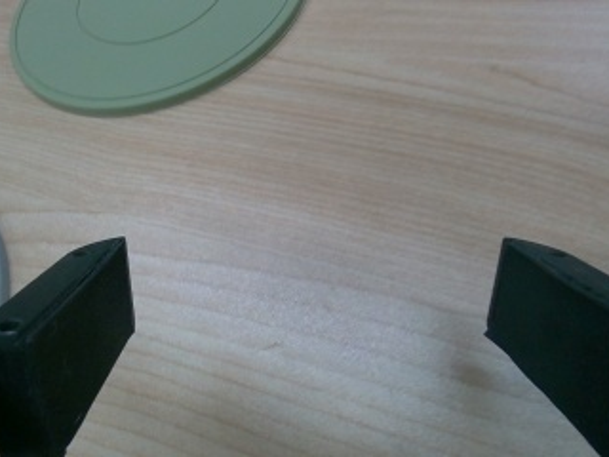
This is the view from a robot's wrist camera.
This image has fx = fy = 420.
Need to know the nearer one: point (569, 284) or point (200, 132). point (569, 284)
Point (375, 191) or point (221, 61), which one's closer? point (375, 191)
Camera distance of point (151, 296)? 13.9 cm
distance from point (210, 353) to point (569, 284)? 9.7 cm
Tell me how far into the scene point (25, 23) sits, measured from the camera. 21.4 cm
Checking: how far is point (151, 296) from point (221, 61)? 10.8 cm
